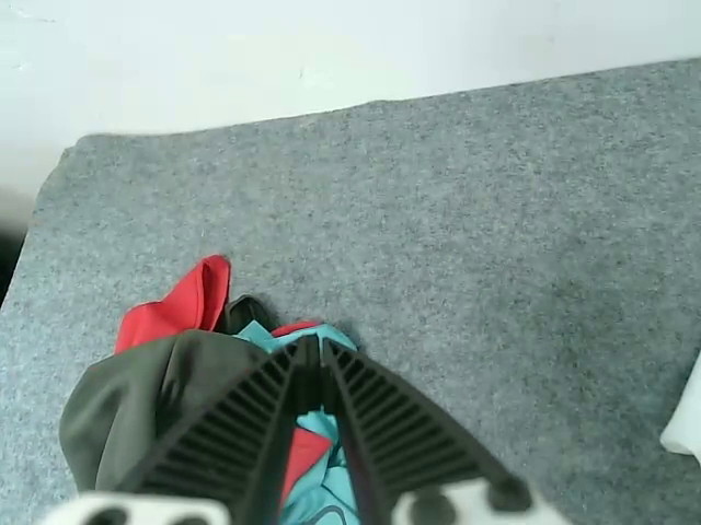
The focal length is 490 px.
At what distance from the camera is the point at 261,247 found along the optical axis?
17.84 inches

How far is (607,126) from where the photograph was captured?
16.78 inches

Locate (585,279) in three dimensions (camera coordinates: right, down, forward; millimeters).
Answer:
(177, 12, 371)

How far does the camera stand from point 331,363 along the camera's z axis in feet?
0.394

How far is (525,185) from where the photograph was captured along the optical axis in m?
0.419

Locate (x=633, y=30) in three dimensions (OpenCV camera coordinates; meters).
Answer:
(0.243, -0.200, 0.422)

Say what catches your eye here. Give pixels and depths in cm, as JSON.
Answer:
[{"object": "red shirt", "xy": [181, 307], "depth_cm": 41.9}]

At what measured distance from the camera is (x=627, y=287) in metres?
0.362

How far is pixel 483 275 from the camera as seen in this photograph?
0.391 m

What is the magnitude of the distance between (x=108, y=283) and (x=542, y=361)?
1.280 feet

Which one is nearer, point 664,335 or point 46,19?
point 664,335

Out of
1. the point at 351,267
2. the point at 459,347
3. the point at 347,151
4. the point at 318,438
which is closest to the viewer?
the point at 318,438

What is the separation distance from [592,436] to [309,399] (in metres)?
0.275

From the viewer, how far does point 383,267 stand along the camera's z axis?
414 mm

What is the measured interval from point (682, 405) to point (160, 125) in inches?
20.93

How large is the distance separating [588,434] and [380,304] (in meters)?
0.171

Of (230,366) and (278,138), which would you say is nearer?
(230,366)

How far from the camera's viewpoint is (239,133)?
0.526 m
